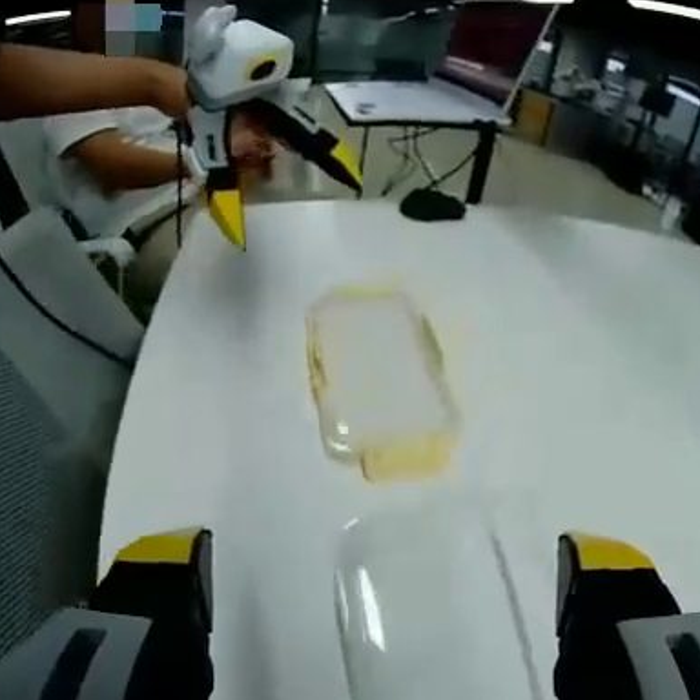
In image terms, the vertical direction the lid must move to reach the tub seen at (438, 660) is down.
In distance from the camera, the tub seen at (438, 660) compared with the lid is closer.
